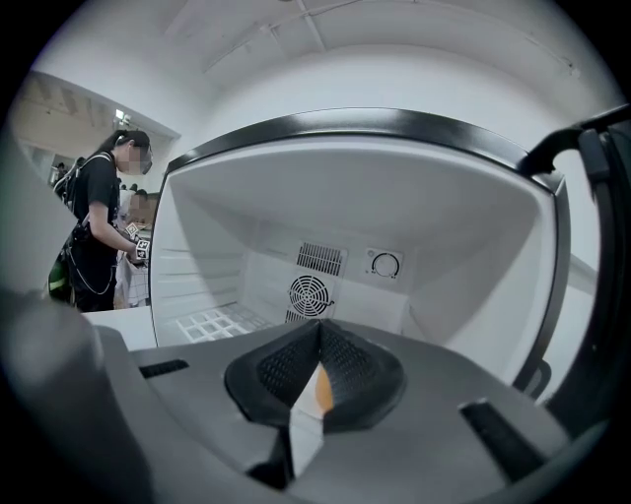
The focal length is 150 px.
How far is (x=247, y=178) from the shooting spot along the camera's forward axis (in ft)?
0.39

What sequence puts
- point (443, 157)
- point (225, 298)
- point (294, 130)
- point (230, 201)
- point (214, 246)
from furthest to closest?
1. point (225, 298)
2. point (214, 246)
3. point (230, 201)
4. point (294, 130)
5. point (443, 157)

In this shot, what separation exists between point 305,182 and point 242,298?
343 millimetres

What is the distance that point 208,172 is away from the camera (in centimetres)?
11.6

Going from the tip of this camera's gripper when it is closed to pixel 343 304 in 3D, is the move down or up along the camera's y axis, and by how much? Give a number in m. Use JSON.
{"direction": "down", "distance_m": 0.053}

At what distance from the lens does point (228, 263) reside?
0.29m

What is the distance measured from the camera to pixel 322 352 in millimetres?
97

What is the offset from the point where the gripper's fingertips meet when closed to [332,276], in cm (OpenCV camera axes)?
(3.3, 0.1, 16.7)

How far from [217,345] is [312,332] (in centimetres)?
5.8

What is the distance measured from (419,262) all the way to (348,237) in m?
0.13

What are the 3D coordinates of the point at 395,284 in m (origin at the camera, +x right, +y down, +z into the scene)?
(0.131, 0.064, 0.233)

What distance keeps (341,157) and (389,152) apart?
0.02 metres

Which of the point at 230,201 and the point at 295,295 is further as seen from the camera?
the point at 295,295

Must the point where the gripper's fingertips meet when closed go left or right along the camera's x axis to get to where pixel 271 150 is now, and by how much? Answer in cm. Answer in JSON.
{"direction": "left", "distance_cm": 2.1}

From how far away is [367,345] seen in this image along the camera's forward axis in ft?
0.21

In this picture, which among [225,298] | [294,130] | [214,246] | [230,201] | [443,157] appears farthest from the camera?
[225,298]

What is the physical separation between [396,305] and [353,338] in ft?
0.66

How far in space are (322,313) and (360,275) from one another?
0.330ft

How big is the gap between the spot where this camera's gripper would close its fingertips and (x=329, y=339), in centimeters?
2.4

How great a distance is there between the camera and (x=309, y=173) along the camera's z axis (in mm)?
92

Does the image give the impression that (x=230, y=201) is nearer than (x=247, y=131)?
No

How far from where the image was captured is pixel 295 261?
11.95 inches

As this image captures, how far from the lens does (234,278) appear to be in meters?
0.32

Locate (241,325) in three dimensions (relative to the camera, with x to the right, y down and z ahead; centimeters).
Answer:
(-15.1, 15.2, 25.0)

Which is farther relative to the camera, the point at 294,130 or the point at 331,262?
the point at 331,262

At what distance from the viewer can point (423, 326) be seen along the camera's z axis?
139mm

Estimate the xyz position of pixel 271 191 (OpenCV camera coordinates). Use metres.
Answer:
(-0.047, -0.056, 0.139)
